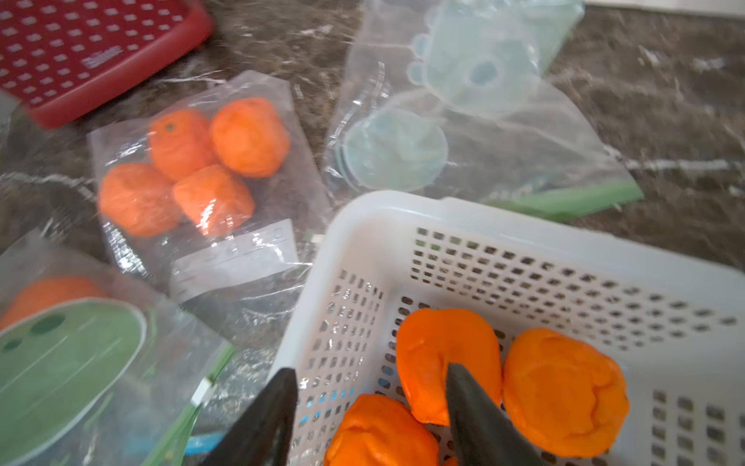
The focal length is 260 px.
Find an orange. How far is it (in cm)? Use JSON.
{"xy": [440, 337], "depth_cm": 16.1}
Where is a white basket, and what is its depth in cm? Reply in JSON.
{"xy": [412, 253], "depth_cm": 18.6}
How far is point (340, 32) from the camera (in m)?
0.367
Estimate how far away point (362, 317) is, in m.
0.195
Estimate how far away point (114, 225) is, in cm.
30.8
